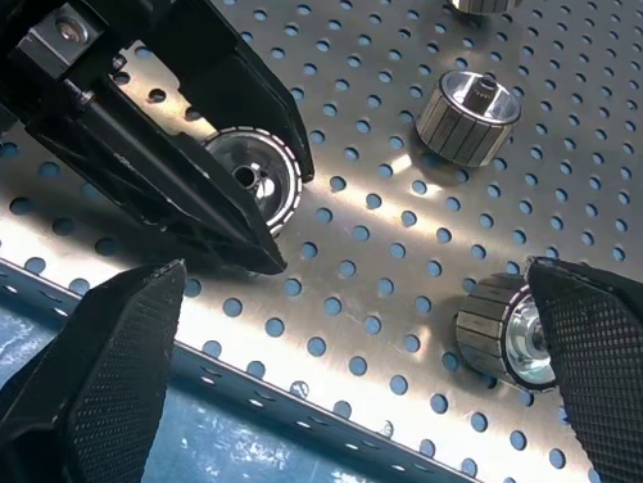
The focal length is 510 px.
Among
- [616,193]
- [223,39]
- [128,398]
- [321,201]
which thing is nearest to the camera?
[128,398]

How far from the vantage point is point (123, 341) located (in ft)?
0.241

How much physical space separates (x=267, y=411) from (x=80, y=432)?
116 millimetres

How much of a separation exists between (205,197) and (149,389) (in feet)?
0.196

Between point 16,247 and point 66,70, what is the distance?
0.237ft

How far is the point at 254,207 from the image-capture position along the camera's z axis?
5.62 inches

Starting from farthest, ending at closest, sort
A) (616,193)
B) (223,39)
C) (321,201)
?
1. (616,193)
2. (321,201)
3. (223,39)

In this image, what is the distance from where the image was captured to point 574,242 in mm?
223

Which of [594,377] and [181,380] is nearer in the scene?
[594,377]

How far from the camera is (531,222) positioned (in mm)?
220

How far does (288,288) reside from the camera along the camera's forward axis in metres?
0.175

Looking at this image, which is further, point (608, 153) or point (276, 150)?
point (608, 153)

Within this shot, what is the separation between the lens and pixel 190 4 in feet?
0.479

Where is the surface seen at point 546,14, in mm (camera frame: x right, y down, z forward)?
(127, -129, 284)

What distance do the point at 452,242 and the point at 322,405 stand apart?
84 millimetres

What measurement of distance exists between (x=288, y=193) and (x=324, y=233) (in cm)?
2.8

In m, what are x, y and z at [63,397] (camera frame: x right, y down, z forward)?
(-0.031, 0.019, 0.060)

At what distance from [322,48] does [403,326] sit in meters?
0.129

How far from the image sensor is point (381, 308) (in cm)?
18.3

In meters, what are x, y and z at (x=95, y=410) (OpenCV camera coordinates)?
(-0.029, 0.022, 0.065)

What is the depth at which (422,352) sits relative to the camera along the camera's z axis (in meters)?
0.181

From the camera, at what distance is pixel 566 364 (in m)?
0.093

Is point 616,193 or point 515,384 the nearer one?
point 515,384
